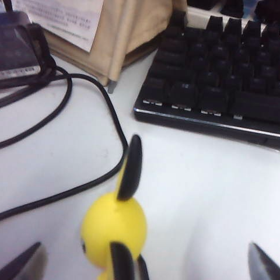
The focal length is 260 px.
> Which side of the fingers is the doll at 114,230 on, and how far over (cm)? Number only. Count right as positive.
-1.4
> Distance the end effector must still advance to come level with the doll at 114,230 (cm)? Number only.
1.2
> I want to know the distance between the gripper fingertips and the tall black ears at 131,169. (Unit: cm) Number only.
3.1
